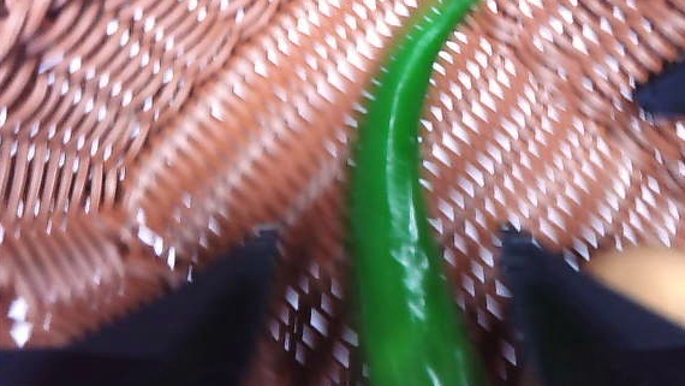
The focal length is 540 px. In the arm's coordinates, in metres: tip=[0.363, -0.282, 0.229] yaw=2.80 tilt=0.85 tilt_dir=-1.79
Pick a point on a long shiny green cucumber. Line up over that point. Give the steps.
Long shiny green cucumber: at (398, 250)
Going straight down, the gripper lands at: (394, 253)
Error right in the image ≈ 0.001 m
Error up in the image ≈ 0.000 m
Image right, in the arm's axes = (cos(yaw), sin(yaw)) = (cos(2.80), sin(2.80)) = (-0.942, 0.335)
Image up, in the arm's axes = (-sin(yaw), cos(yaw)) = (-0.335, -0.942)
Move = error right * image right + error up * image up = 0.001 * (-0.942, 0.335) + 0.000 * (-0.335, -0.942) = (-0.001, 0.000) m
Target = tip + move = (0.363, -0.282) + (-0.001, 0.000) = (0.362, -0.282) m
Length of the move = sqrt((-0.001)^2 + 0.000^2) = 0.001 m
Lined up before moving (within 0.02 m)? 0.001 < 0.02, so yes
